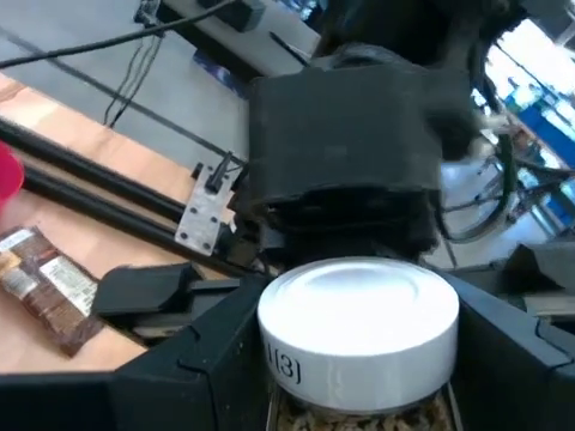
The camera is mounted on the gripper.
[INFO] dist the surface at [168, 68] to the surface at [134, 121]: 0.82 m
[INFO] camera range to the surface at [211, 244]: 0.50 m
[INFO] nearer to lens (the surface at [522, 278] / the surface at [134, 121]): the surface at [522, 278]
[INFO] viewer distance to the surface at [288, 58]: 0.84 m
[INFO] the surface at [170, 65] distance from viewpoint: 2.79 m
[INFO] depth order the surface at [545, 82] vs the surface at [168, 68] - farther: the surface at [545, 82]
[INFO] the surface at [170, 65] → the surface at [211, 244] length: 2.64 m
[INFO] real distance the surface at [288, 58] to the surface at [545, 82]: 4.21 m
